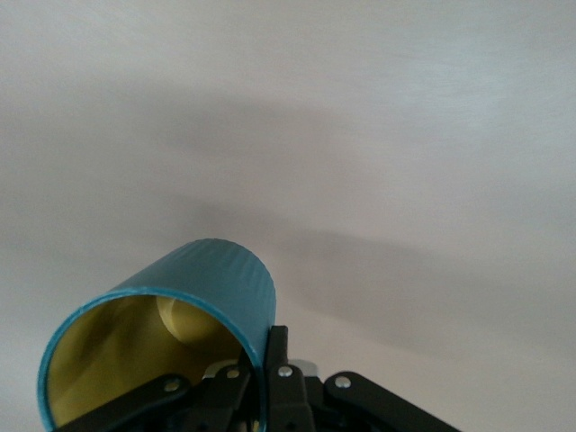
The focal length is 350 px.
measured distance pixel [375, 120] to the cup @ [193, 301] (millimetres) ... 200
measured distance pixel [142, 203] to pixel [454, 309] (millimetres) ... 289
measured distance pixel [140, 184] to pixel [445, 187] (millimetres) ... 253
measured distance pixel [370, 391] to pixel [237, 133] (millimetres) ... 222
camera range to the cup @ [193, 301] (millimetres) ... 124
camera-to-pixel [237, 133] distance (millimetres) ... 279
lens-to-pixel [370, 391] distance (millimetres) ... 104
